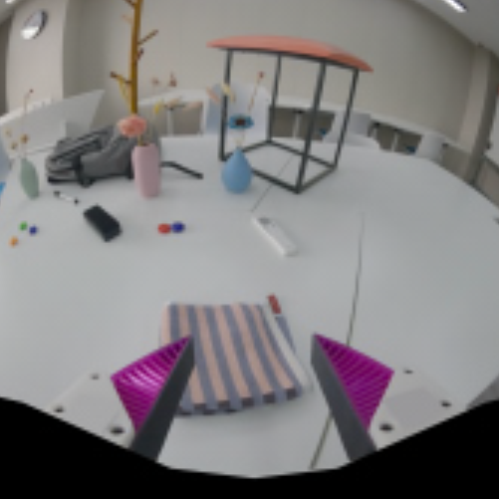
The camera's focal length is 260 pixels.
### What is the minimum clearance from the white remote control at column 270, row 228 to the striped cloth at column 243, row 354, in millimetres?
150 mm

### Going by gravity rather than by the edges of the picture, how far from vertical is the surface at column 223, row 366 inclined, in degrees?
84°

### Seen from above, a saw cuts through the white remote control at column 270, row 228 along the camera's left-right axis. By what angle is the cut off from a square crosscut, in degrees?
34°

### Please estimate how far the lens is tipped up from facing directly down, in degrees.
49°

